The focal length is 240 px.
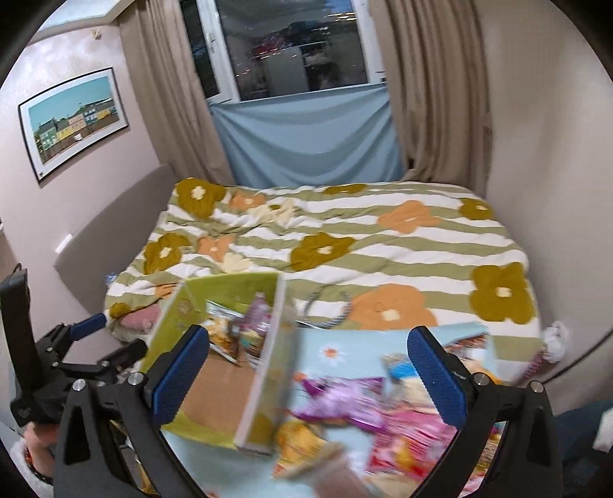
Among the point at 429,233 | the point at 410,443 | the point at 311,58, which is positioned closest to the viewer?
the point at 410,443

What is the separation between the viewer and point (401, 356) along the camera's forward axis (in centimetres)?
35.5

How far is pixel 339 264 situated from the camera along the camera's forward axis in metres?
0.83

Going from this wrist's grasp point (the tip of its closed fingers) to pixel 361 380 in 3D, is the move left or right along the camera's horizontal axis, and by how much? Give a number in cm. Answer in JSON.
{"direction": "right", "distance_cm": 8.0}

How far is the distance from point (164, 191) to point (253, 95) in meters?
0.89

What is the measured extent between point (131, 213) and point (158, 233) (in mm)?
248

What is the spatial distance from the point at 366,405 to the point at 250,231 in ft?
3.30

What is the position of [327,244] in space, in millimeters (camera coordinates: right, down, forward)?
(86, -63, 953)

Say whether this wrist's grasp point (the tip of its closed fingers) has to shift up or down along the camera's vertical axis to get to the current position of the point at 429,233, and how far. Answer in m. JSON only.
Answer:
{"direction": "up", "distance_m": 0.147}

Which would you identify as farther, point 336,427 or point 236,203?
point 236,203

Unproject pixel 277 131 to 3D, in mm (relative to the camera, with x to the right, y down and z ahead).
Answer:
(-191, -857, 1400)

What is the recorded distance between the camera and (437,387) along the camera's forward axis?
3.01 inches

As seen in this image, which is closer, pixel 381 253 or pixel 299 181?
pixel 381 253

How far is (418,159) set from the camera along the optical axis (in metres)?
1.14

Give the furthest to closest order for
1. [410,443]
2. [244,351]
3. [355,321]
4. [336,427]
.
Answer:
1. [355,321]
2. [244,351]
3. [336,427]
4. [410,443]

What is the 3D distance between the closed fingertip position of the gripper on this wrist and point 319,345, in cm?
34.5

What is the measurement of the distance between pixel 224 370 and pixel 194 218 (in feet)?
3.33

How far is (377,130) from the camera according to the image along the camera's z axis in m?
1.28

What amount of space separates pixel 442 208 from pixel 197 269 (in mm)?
1135

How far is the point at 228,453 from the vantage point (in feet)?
0.94

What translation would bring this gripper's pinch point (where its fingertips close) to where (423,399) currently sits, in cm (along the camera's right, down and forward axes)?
(17.1, 16.9, 14.2)

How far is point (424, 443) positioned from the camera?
0.697 feet

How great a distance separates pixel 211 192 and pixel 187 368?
1248 millimetres

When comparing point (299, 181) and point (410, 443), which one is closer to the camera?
point (410, 443)

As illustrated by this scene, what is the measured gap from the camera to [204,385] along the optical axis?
14.82 inches

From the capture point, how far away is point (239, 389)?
36.6cm

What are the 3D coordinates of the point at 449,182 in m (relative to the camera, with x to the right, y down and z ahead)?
(0.898, -0.489, 1.216)
